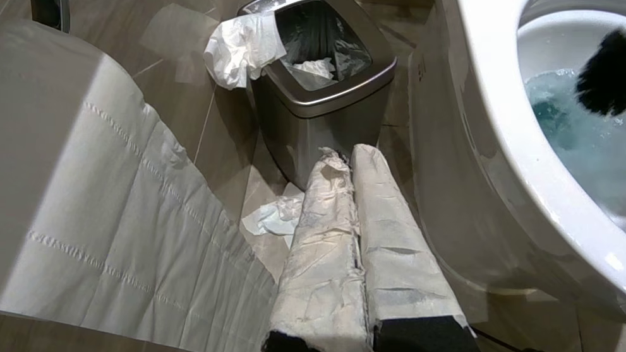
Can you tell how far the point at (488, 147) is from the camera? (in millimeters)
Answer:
390mm
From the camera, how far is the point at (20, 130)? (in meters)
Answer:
0.139m
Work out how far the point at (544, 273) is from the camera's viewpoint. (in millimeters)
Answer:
390mm
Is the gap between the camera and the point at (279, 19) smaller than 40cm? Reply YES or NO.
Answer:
NO
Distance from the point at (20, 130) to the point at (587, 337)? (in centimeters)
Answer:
81.1cm
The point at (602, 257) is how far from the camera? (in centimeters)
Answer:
31.9cm
